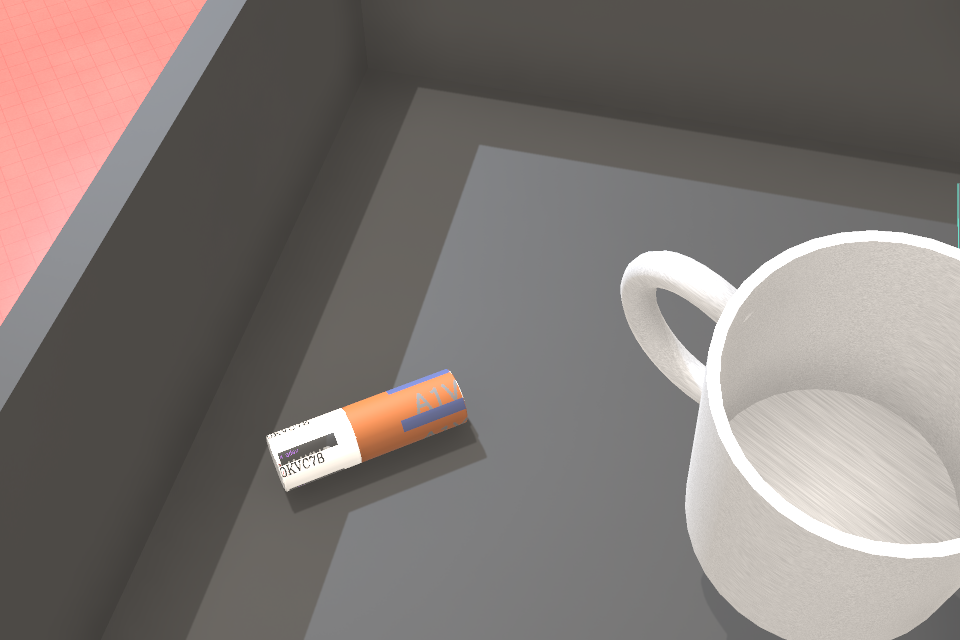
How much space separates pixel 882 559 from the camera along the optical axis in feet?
0.796

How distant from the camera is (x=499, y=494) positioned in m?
0.408

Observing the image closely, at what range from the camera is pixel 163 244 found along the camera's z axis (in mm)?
366

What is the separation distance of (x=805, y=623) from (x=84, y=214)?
0.232 meters

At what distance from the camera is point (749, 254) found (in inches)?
18.76

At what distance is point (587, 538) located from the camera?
397 mm

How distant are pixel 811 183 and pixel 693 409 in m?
0.135

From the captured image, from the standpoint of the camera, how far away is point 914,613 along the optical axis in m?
0.290

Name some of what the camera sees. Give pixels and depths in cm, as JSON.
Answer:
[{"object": "mug", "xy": [821, 429], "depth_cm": 34.6}]

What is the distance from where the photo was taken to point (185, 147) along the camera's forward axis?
1.210 feet

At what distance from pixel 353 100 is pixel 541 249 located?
12.6 cm

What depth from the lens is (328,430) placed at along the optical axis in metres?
0.400

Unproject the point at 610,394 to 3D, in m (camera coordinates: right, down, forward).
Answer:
(0.050, 0.028, 0.434)

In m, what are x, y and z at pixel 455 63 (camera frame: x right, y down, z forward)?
(-0.011, -0.120, 0.535)

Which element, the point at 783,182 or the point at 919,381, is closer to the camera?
the point at 919,381

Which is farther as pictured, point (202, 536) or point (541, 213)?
point (541, 213)

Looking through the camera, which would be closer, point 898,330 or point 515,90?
point 898,330

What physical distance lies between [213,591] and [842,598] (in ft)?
0.692
